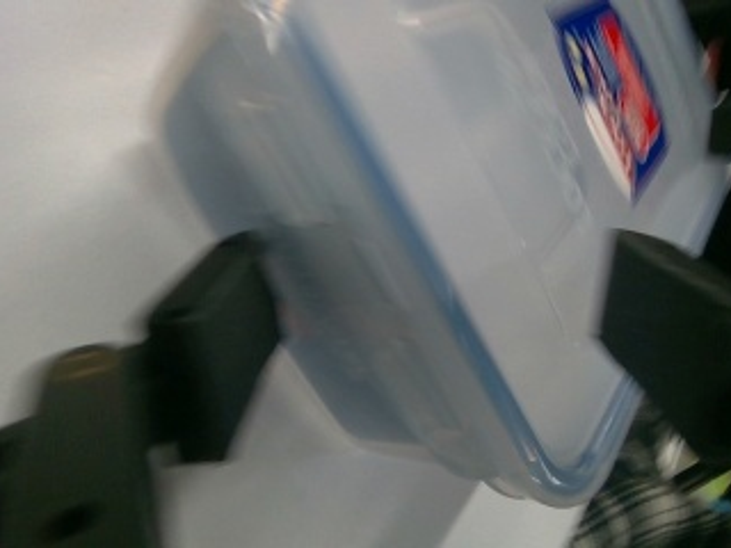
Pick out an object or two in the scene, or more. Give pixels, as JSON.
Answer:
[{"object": "container", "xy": [460, 229]}]

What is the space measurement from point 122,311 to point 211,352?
54 millimetres

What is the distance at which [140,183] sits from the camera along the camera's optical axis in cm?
13.1

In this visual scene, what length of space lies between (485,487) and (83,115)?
159mm

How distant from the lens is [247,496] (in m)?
0.12

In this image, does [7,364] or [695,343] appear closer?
[695,343]

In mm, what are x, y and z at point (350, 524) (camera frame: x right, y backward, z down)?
(-4, -134, 67)

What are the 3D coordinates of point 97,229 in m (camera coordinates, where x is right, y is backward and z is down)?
(-0.063, -0.123, -0.011)

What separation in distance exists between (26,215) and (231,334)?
6.6 cm

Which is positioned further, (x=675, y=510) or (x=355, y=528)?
(x=675, y=510)

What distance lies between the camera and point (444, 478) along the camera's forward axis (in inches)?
6.06

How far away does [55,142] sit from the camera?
124 mm

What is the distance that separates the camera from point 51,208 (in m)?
0.12

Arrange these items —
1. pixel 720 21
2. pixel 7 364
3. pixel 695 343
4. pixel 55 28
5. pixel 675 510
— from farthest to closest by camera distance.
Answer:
pixel 675 510 → pixel 720 21 → pixel 55 28 → pixel 7 364 → pixel 695 343

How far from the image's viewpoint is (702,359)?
0.07 metres

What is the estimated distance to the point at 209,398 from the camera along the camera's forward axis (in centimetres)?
7.7

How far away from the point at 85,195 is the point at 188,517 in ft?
0.26

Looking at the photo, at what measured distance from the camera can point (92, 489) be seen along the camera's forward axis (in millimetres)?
54
